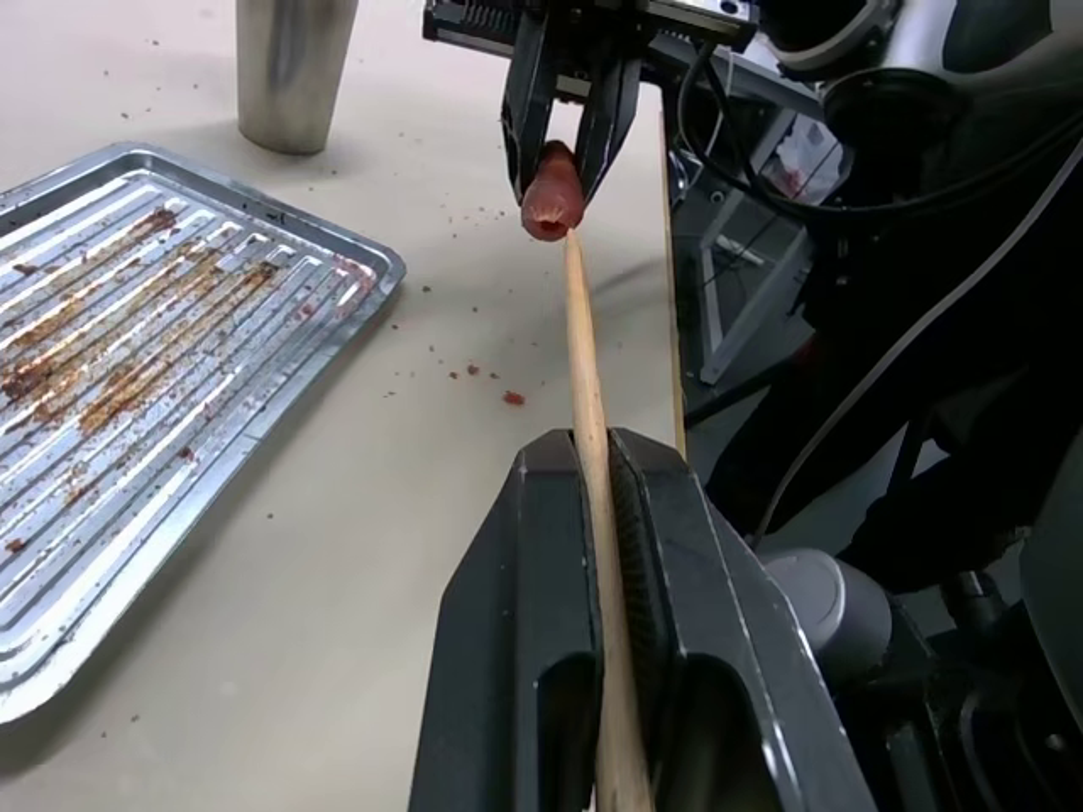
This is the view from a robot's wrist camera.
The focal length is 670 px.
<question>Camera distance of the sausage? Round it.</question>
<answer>19 centimeters.</answer>
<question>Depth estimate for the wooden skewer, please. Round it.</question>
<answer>6 centimeters.</answer>
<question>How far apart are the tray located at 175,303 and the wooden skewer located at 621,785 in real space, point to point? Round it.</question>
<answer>25 centimeters.</answer>
